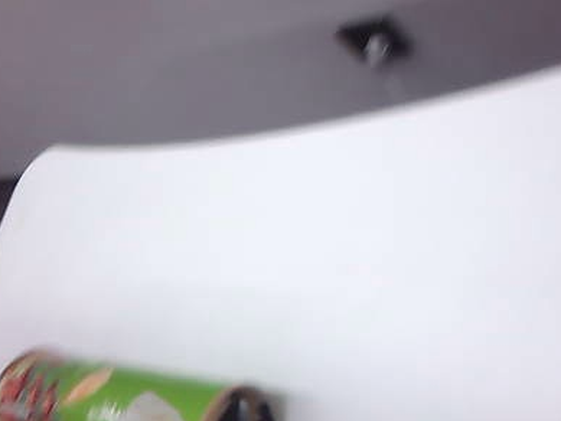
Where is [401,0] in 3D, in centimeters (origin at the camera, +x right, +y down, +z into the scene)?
(15.5, -26.9, 81.9)

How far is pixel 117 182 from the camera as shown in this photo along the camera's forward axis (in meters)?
0.622

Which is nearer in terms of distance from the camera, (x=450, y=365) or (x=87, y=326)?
(x=450, y=365)

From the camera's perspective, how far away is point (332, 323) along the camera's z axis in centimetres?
41.3

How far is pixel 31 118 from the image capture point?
1.450 meters

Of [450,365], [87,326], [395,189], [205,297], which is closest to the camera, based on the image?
[450,365]

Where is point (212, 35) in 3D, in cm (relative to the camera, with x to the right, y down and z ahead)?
(-10.3, -26.6, 98.3)

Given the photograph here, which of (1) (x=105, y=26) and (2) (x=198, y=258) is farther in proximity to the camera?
(1) (x=105, y=26)

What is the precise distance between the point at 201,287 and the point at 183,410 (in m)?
0.139

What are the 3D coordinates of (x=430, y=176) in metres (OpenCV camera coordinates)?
(0.095, -0.021, 0.411)

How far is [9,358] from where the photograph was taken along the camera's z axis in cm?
61.6

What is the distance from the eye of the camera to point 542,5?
770mm

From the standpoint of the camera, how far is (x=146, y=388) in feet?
1.320

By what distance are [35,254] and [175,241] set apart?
0.649 ft

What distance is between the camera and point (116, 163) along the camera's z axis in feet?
2.089

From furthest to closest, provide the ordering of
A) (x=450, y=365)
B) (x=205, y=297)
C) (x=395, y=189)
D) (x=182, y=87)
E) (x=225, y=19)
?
(x=182, y=87) → (x=225, y=19) → (x=205, y=297) → (x=395, y=189) → (x=450, y=365)

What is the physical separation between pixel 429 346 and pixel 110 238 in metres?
0.329

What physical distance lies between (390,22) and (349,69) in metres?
0.153

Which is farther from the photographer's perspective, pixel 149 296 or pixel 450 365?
pixel 149 296

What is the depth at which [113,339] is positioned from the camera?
53.8cm

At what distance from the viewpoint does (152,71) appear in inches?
44.46

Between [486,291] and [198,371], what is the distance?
8.32 inches

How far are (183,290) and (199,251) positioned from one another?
0.103ft
